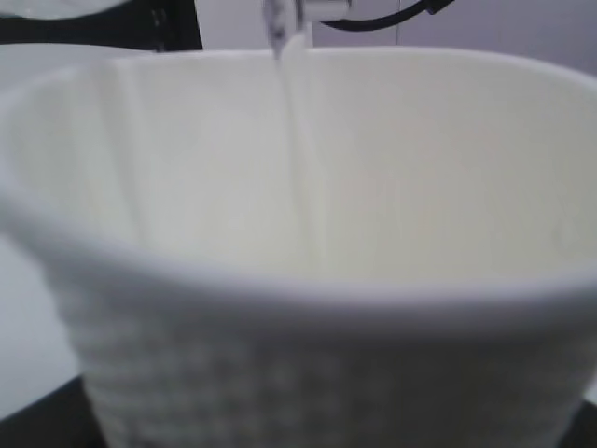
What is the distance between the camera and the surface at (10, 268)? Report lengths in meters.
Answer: 0.448 meters
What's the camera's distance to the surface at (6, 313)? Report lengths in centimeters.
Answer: 39.0 centimeters
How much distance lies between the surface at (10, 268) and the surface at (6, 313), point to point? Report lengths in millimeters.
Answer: 73 millimeters
